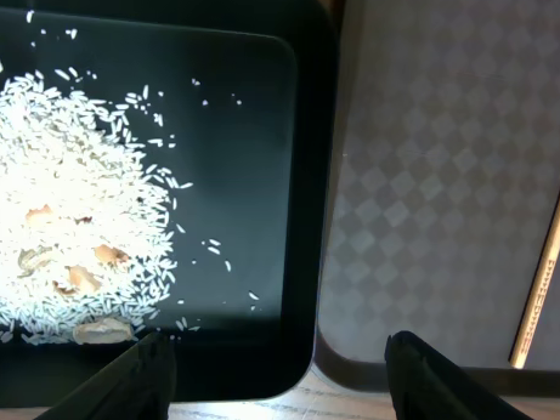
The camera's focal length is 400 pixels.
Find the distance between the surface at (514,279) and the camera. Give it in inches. 9.6
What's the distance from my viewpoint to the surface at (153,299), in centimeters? 21.1
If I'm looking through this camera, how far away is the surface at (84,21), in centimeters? 18.3
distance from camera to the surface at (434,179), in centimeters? 22.5
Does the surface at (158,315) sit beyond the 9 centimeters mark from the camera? Yes.
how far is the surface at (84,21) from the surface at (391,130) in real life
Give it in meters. 0.163
